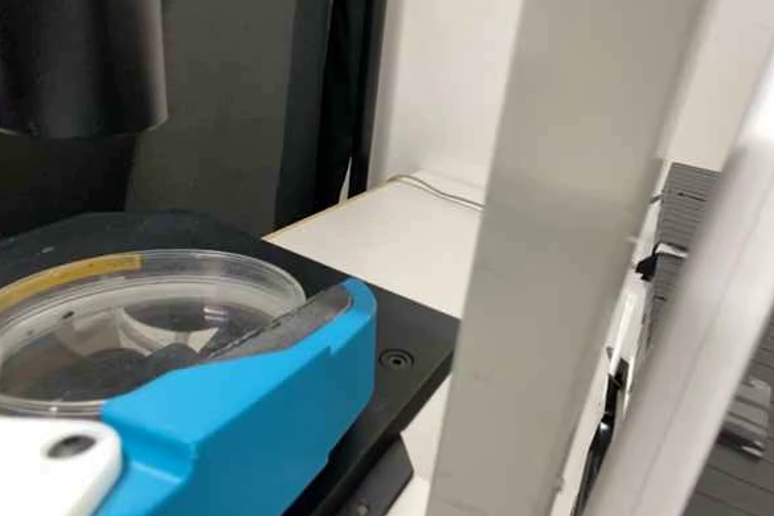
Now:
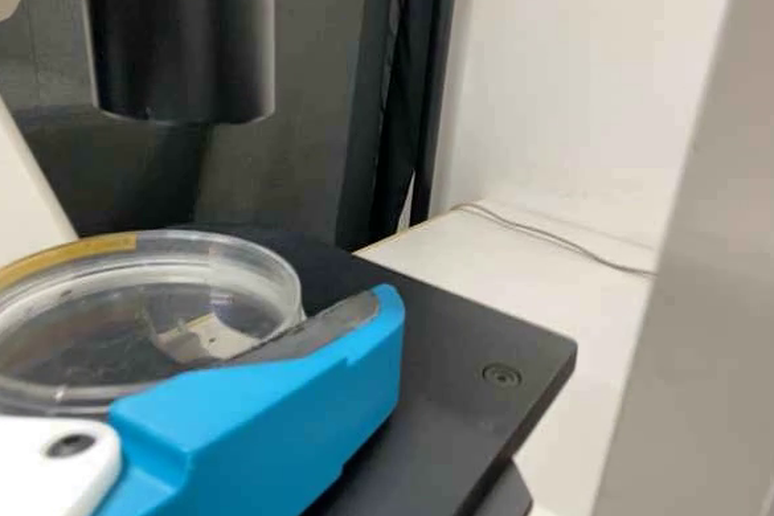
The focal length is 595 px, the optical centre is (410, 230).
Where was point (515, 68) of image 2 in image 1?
[448, 47]
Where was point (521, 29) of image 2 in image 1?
[453, 10]
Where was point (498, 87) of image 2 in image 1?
[432, 66]
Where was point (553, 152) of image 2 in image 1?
[485, 129]
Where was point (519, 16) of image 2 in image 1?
out of view
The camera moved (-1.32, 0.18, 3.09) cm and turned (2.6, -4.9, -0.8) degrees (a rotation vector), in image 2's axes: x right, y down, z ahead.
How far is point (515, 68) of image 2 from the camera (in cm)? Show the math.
Same point in image 1: (448, 47)
Lens distortion: small
Corrected for the turn = (448, 47) rotated by (-2.6, 4.9, 0.8) degrees = (501, 76)
Shift in x = 501 - 515 = -14 px
Pixels from centre = 501 - 410 = 91 px
Depth = (focal length × move right - pixels from centre × move ahead) / shift = (595 × (-1.32) - 91 × 3.09) / (-14) = (-785.4 - 281.19) / (-14) = -1066.59 / (-14) = 76.2 cm
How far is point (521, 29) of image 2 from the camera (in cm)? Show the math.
Same point in image 1: (453, 10)
Lens distortion: small
Corrected for the turn = (453, 10) rotated by (-2.6, 4.9, 0.8) degrees = (506, 39)
Shift in x = 506 - 521 = -15 px
Pixels from centre = 506 - 410 = 96 px
Depth = (focal length × move right - pixels from centre × move ahead) / shift = (595 × (-1.32) - 96 × 3.09) / (-15) = (-785.4 - 296.64) / (-15) = -1082.04 / (-15) = 72.1 cm
